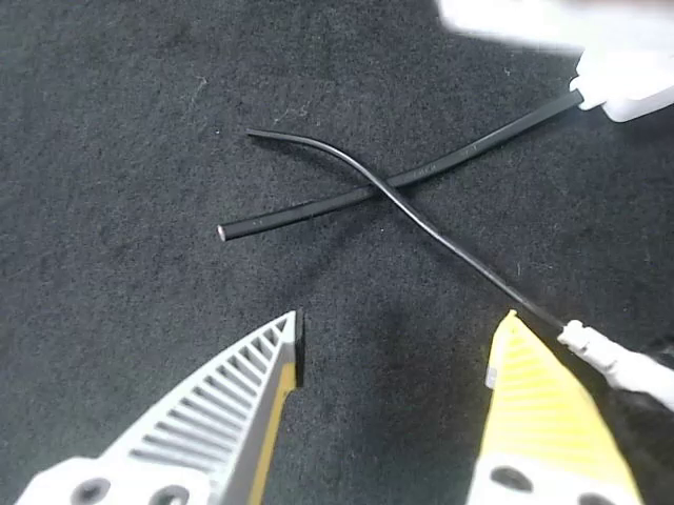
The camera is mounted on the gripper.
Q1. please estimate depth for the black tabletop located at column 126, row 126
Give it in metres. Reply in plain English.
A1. Looking through the camera, the black tabletop located at column 126, row 126 is about 0.190 metres away.

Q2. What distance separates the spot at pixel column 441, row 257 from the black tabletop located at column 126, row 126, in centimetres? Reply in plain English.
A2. A string stretched from the spot at pixel column 441, row 257 to the black tabletop located at column 126, row 126 would measure 13.1 centimetres.

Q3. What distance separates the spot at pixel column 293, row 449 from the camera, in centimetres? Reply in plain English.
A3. The camera is separated from the spot at pixel column 293, row 449 by 15.0 centimetres.

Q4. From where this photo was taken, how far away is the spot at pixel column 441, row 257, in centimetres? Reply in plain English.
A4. The distance from the camera to the spot at pixel column 441, row 257 is 16.0 centimetres.

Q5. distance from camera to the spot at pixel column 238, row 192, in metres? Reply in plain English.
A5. The distance between the lens and the spot at pixel column 238, row 192 is 0.176 metres.

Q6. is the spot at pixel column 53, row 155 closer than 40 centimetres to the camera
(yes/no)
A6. Yes

